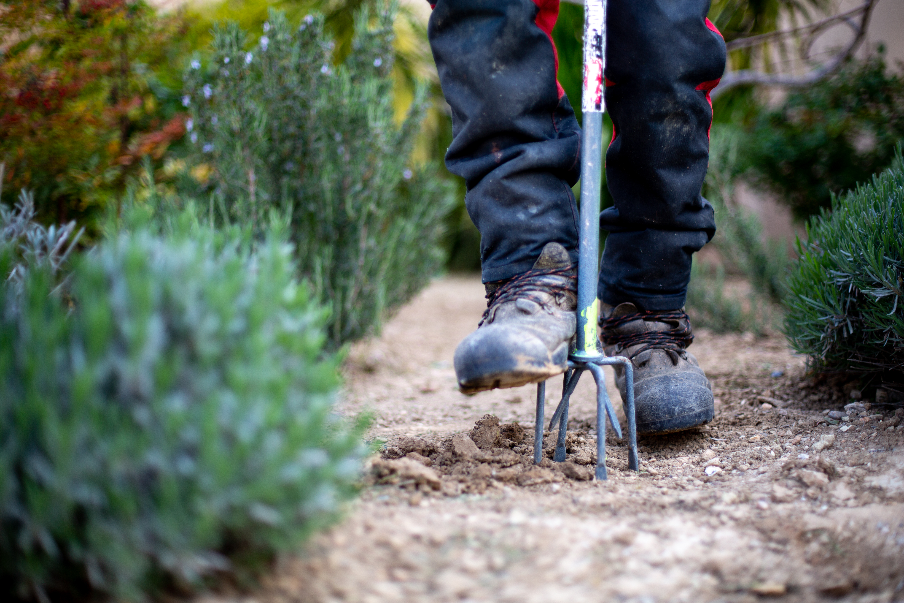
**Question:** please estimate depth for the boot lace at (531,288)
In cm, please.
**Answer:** 86.7 centimetres

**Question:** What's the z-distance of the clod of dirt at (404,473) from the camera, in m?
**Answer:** 0.763 metres

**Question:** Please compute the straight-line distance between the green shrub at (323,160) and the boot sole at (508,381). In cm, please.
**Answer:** 63.8 centimetres

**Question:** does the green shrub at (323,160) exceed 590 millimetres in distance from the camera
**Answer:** Yes

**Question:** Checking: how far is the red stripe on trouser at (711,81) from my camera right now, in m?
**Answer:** 0.928 metres

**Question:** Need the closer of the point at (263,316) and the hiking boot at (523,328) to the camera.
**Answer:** The point at (263,316)

